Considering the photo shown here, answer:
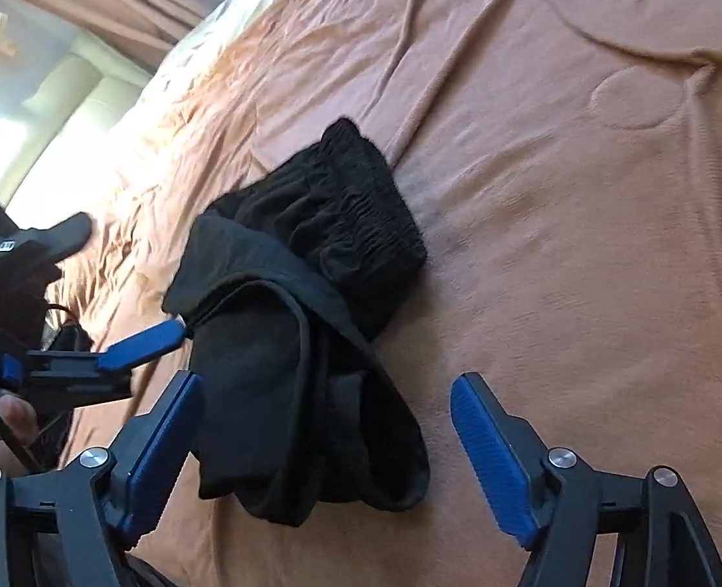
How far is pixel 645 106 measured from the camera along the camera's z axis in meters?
0.145

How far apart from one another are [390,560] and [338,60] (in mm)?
410

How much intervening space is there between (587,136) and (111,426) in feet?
1.673

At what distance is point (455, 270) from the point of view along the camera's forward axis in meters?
0.185

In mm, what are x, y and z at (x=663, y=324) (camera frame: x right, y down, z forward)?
(103, 11, 113)

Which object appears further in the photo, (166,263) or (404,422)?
(166,263)

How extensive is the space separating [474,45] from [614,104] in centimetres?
12.7

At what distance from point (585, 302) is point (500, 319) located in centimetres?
3.5

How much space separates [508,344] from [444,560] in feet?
0.278

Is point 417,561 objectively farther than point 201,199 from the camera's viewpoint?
No

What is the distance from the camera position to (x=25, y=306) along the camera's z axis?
0.483ft

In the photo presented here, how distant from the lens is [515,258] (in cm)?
16.5

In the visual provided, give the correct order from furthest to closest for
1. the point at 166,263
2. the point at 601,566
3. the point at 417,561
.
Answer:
1. the point at 166,263
2. the point at 417,561
3. the point at 601,566

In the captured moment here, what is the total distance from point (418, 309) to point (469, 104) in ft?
0.425

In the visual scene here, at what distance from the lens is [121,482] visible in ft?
0.214

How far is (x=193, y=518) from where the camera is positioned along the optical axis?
0.752 ft

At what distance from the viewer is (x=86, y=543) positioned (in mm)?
47

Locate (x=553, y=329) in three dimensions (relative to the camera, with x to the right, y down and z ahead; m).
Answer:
(0.071, 0.014, 0.142)

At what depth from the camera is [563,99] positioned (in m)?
0.179

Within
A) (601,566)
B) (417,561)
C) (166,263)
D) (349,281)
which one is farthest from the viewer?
(166,263)

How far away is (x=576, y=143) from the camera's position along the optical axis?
0.540 feet

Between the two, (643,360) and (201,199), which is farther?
(201,199)

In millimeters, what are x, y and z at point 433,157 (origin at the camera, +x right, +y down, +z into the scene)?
(42, -76, 225)
